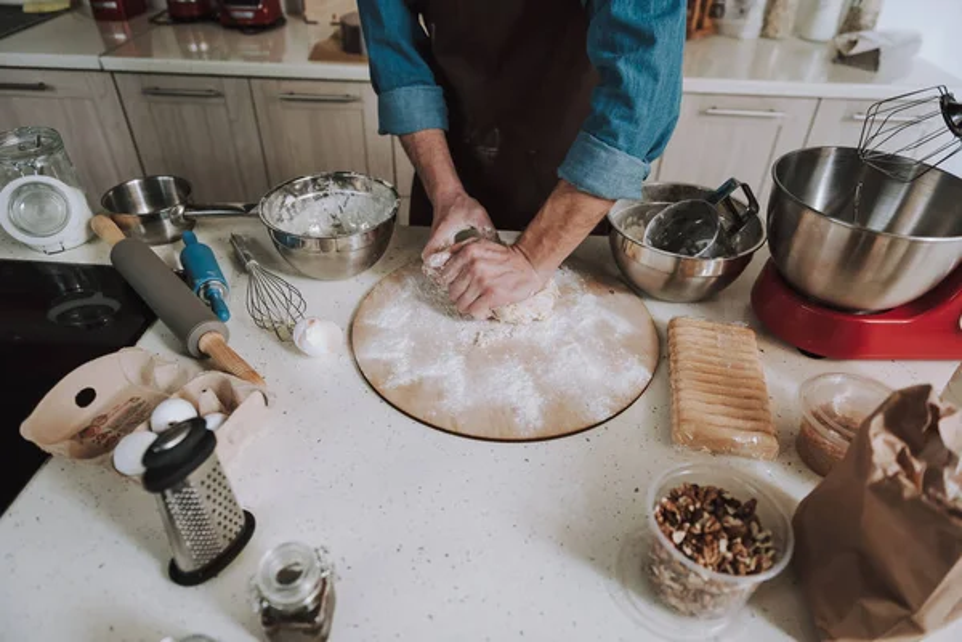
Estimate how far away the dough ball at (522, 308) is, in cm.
95.6
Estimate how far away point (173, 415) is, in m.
0.71
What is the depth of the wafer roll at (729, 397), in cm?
81.1
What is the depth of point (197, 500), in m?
0.58
